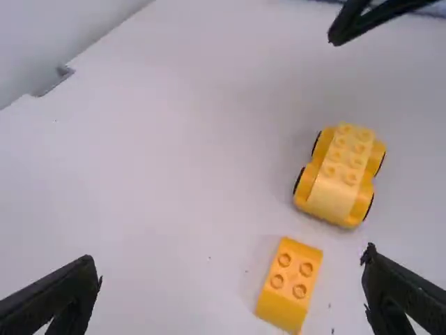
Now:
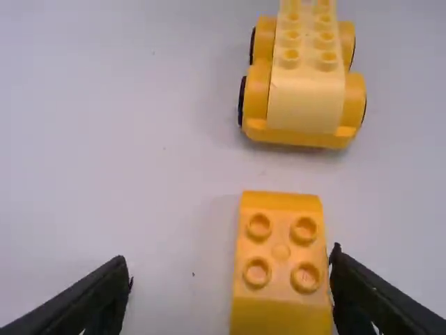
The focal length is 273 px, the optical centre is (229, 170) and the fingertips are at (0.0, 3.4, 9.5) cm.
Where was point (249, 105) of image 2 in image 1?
[300, 187]
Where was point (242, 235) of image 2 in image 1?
[275, 260]
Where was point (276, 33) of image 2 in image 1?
[329, 148]
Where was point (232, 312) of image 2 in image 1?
[261, 295]
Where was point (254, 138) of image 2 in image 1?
[298, 207]
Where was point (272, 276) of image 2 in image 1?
[284, 285]
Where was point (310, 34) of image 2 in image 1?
[348, 157]
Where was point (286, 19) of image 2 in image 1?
[337, 141]
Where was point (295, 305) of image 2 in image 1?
[291, 302]
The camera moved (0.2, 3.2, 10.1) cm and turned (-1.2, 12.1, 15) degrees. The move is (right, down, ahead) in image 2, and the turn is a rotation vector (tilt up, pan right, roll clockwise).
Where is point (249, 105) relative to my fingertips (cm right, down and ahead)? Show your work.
Same point in image 1: (300, 187)
Lens distortion: small
Without the rotation = (300, 187) rotated by (1.2, -12.1, -15) degrees = (243, 170)
Disparity in y = 170 - 105 = 65 px
Pixels from centre = 170 - 170 = 0 px
Depth = (focal length · move down - pixels from centre · move ahead) / disparity = (273 · 3.2 - 0 · 10.1) / 65 = (873.6 - 0) / 65 = 873.6 / 65 = 13.4 cm
Right of the camera = (x - centre x) · depth / focal length = (249 - 229) · 13.4 / 273 = 1.0 cm
Down from the camera = (y - centre y) · depth / focal length = (105 - 170) · 13.4 / 273 = -3.2 cm
From the fingertips = (right, down, depth) - fingertips = (1.0, -3.2, 13.4) - (0.0, 3.4, 9.5) = (1.0, -6.6, 3.9) cm
Would the fingertips close on that exact spot? no
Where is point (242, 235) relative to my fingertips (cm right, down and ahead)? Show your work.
Same point in image 1: (275, 260)
Lens distortion: small, but the point shifts too little to triangulate reliably
Estimated depth ≈ 9.6 cm
Right of the camera = (x - centre x) · depth / focal length = (242 - 229) · 9.6 / 273 = 0.5 cm
Down from the camera = (y - centre y) · depth / focal length = (235 - 170) · 9.6 / 273 = 2.3 cm
From the fingertips = (right, down, depth) - fingertips = (0.5, 2.3, 9.6) - (0.0, 3.4, 9.5) = (0.5, -1.1, 0.1) cm
Would the fingertips close on that exact spot? maybe
